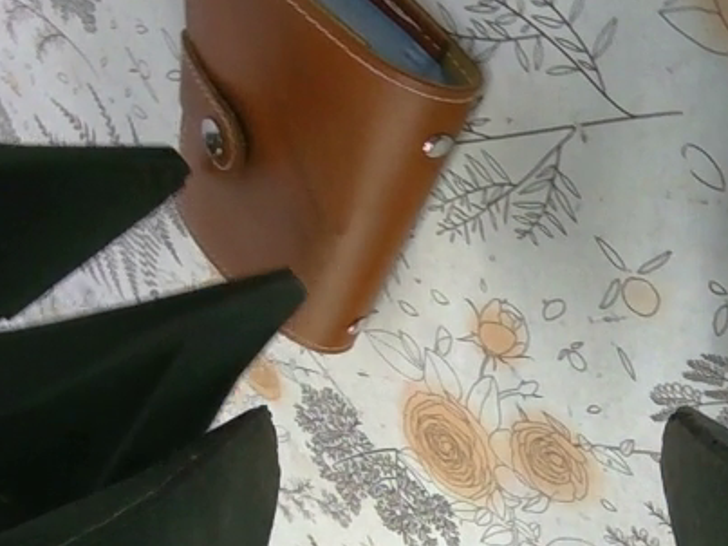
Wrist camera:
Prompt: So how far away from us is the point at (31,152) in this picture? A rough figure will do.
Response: Close to 20 centimetres.

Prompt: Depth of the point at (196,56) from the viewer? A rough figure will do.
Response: That's 21 centimetres.

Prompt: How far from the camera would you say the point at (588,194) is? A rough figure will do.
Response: Close to 16 centimetres.

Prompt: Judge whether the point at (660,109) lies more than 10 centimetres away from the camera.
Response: yep

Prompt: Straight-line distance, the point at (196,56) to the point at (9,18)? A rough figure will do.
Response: About 19 centimetres.

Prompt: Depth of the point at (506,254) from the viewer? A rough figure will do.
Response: The point at (506,254) sits about 19 centimetres away.

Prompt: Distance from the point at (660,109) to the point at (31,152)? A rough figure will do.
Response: It's about 15 centimetres.

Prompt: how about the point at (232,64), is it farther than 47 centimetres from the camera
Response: nope

